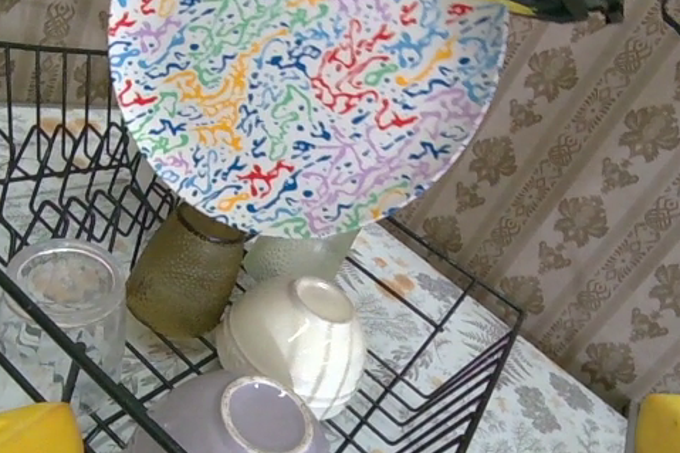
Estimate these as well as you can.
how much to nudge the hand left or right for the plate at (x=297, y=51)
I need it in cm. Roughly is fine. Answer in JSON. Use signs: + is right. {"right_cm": -3}
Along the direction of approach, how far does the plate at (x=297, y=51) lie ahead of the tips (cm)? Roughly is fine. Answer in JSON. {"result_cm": 29}
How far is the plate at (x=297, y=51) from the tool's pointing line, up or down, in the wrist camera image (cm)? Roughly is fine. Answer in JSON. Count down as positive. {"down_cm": -2}
